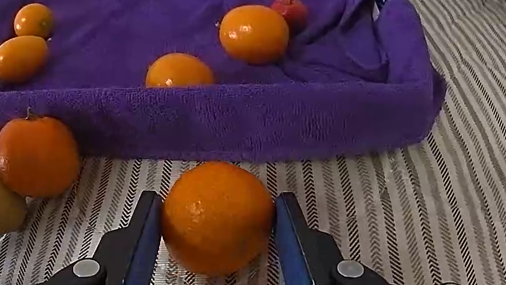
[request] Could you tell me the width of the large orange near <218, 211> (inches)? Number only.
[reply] 1.5
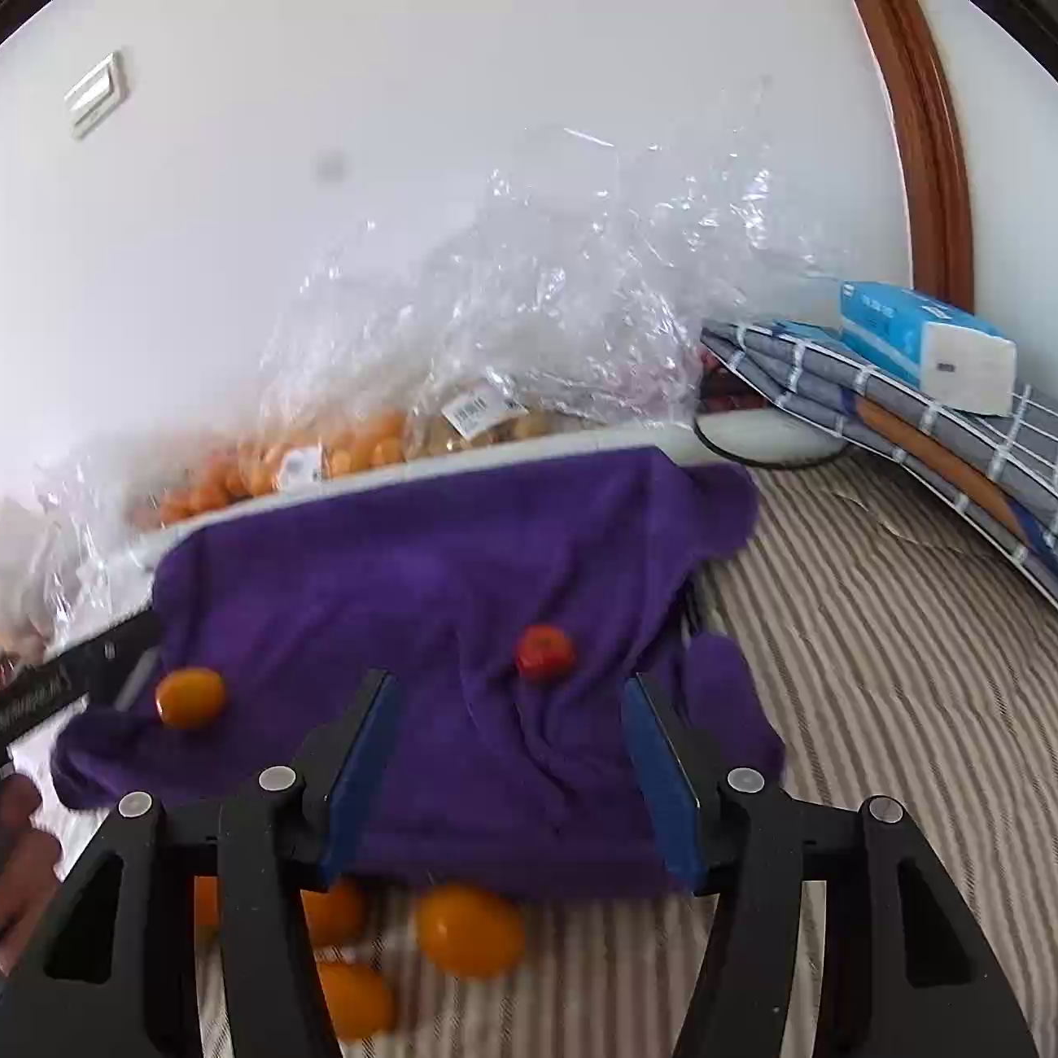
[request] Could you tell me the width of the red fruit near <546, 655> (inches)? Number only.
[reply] 0.9
